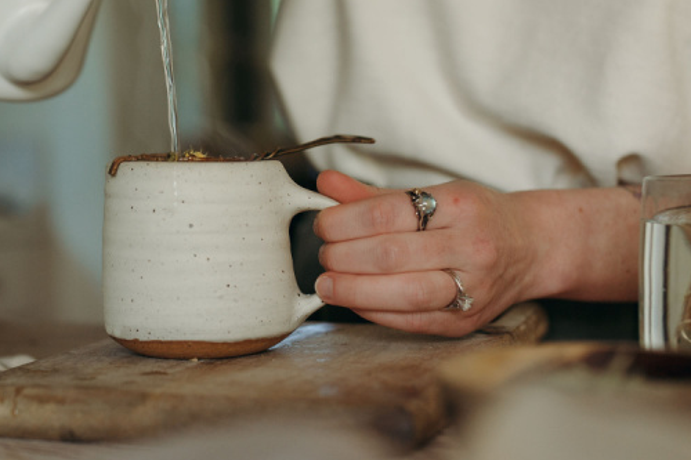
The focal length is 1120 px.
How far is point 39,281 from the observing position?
115 inches

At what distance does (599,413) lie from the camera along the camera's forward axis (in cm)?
31

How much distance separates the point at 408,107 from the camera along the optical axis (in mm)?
1066

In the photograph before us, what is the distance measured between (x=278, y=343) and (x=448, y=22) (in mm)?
447

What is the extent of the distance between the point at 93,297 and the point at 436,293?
93.7 inches

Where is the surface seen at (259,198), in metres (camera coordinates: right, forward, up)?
(-0.05, 0.68, 0.02)

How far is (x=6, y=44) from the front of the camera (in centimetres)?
75

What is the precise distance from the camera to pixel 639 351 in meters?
0.49

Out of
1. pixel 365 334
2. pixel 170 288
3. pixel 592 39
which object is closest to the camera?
pixel 170 288

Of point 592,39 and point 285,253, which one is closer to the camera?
point 285,253

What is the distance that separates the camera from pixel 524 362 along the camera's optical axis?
0.48 meters

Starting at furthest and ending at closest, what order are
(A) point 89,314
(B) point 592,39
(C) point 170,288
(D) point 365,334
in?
(A) point 89,314
(B) point 592,39
(D) point 365,334
(C) point 170,288

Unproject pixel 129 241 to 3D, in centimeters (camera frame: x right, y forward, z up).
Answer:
(-13, 68, -1)

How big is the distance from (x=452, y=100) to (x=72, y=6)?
46cm

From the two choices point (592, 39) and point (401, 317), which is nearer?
point (401, 317)

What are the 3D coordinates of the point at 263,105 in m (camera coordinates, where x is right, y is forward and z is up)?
(-0.26, 3.47, 0.39)

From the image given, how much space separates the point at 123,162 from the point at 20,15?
0.14 metres

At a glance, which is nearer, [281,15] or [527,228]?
[527,228]

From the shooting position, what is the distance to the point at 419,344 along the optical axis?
75cm

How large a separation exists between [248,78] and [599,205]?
2622mm

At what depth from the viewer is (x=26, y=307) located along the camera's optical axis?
2906mm

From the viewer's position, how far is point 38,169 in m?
2.97

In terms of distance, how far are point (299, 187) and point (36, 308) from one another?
7.81 ft
